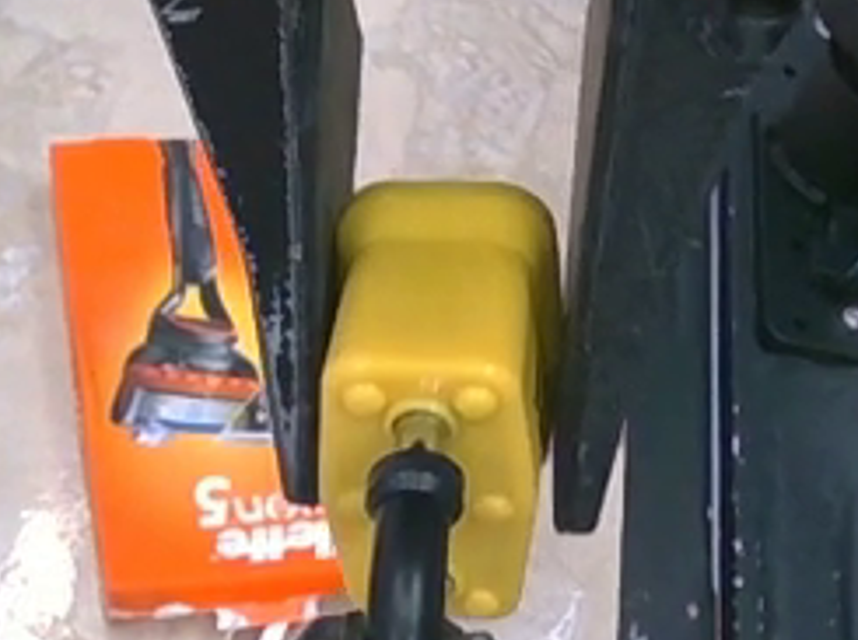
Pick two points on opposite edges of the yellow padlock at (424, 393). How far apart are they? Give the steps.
Physical size ≈ 2.4 cm
Opposite edges: (327, 384), (543, 406)
Apparent size = √((543 - 327)² + (406 - 384)²) = 217 px
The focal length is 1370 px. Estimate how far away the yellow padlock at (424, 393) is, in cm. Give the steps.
Depth = focal length · physical size / apparent size = 1370 · 2.4 / 217 = 15.2 cm
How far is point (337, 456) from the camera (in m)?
0.158
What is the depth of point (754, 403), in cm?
51.8
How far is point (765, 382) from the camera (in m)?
0.524
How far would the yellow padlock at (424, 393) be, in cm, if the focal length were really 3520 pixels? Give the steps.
Depth = focal length · physical size / apparent size = 3520 · 2.4 / 217 = 38.9 cm
